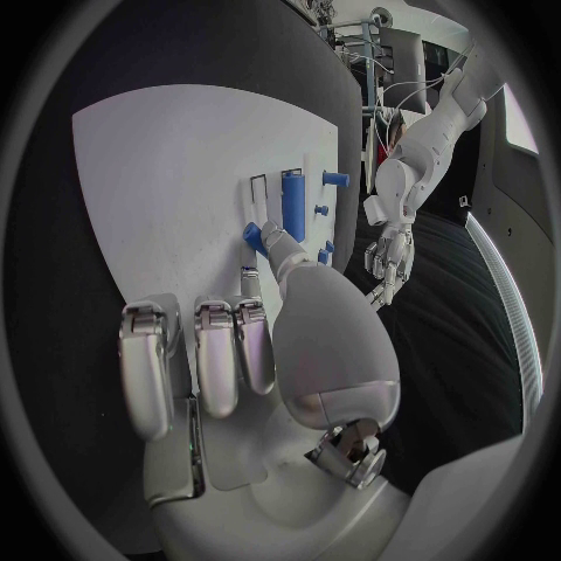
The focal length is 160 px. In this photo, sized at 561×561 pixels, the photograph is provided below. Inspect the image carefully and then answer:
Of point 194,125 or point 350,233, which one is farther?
point 350,233

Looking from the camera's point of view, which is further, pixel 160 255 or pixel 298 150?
pixel 298 150

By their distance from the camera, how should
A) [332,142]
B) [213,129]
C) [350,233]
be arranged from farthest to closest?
[350,233], [332,142], [213,129]

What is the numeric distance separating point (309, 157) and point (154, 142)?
0.703 ft

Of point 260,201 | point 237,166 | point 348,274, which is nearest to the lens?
point 237,166

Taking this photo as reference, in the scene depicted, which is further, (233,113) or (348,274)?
(348,274)

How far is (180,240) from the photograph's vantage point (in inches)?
4.30

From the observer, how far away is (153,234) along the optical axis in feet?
0.297

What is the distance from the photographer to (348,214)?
1.694 feet

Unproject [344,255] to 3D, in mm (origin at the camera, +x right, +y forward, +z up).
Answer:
(267, 581, 76)

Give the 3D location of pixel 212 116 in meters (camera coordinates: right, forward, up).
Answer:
(-0.053, 0.098, 0.109)

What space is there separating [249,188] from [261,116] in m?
0.068

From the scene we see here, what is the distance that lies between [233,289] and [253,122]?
14.4cm

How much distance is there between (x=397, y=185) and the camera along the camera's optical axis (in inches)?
9.10

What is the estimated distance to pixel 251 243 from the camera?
15.6cm

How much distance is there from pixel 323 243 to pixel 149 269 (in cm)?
32.0

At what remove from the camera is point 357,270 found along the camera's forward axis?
1.009 metres

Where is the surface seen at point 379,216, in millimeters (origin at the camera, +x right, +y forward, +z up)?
(213, 275, 104)

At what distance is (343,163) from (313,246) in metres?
0.237

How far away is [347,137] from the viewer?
13.95 inches

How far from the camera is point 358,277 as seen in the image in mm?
968

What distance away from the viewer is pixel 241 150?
0.129 meters

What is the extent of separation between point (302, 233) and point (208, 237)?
0.115 meters
